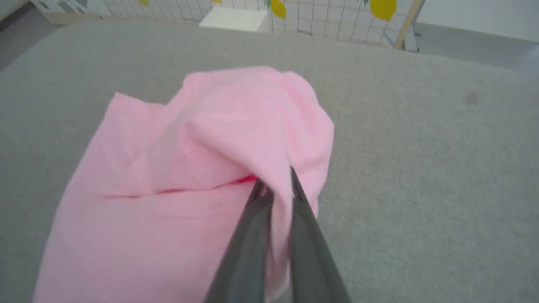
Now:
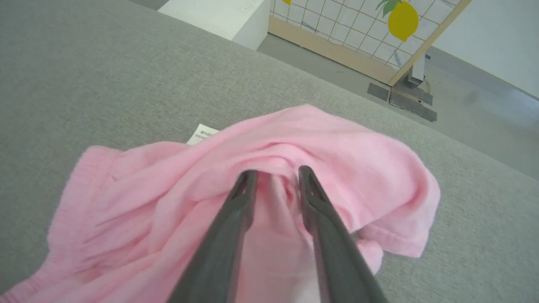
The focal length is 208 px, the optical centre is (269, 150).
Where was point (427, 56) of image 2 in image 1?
[416, 34]
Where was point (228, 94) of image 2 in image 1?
[258, 50]
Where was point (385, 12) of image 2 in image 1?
[365, 1]
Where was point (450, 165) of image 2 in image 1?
[435, 62]
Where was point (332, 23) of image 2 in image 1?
[324, 24]
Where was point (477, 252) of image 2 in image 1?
[471, 105]
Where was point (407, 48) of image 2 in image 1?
[393, 26]
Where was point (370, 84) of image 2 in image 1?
hidden
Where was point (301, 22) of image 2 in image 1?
[297, 30]
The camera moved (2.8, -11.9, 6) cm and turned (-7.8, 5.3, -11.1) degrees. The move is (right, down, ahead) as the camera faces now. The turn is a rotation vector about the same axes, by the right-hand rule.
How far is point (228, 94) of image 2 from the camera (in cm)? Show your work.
Match in image 1: (258, 50)
Lens distortion: small
Without the rotation = (258, 50) rotated by (7.8, -5.3, 11.1) degrees = (261, 10)
Shift in y = 10 − 94 = -84 px
Pixels from centre = 10 − 150 = -140 px
Depth = (focal length × move down − pixels from centre × move ahead) ÷ shift = (208 × (-11.9) − (-140) × 6) ÷ (-84) = (-2475.2 − (-840)) ÷ (-84) = -1635.2 ÷ (-84) = 19.5 cm
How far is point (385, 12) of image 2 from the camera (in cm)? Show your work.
Match in image 1: (365, 1)
Lens distortion: small
Without the rotation = (365, 1) rotated by (7.8, -5.3, 11.1) degrees = (382, -16)
Shift in y = -16 − 12 = -28 px
Pixels from centre = -16 − 150 = -166 px
Depth = (focal length × move down − pixels from centre × move ahead) ÷ shift = (208 × (-11.9) − (-166) × 6) ÷ (-28) = (-2475.2 − (-996)) ÷ (-28) = -1479.2 ÷ (-28) = 52.8 cm
